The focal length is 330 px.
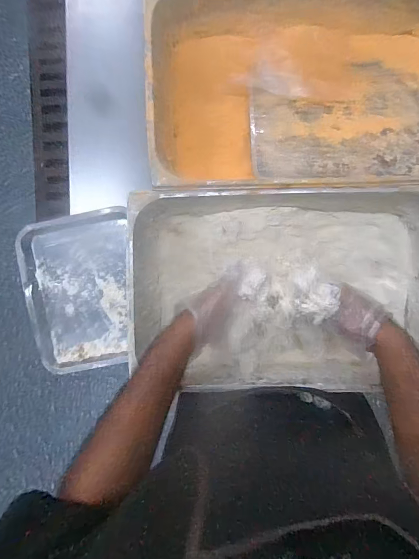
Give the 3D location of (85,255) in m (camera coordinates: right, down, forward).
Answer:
(-0.252, -0.050, 0.704)

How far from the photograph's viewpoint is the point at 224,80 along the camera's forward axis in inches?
26.04

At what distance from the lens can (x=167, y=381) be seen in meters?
0.48

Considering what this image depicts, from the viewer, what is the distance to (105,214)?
0.68m

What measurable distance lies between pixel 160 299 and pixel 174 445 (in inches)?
10.76

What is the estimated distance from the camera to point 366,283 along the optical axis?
0.63m

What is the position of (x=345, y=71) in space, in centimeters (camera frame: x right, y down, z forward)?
(25.6, -39.3, 59.2)

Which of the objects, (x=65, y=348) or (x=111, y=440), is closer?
(x=111, y=440)

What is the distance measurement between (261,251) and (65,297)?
1.355 feet

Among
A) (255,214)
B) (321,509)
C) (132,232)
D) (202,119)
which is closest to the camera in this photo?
(321,509)

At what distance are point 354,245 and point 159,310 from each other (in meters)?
0.40

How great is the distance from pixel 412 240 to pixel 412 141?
0.582 ft

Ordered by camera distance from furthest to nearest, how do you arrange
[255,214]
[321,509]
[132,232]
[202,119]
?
[202,119] > [255,214] > [132,232] > [321,509]

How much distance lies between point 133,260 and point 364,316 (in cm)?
36.2

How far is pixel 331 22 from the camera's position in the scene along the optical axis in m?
0.59

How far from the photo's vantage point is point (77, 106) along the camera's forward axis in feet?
2.25

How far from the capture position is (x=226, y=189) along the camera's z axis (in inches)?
20.73

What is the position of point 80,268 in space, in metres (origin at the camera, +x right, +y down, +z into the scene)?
(-0.262, -0.024, 0.710)

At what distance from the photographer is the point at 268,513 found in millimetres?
429

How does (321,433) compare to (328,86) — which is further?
(328,86)

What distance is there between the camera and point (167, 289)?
67.7cm

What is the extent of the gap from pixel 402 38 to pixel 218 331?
2.118 ft
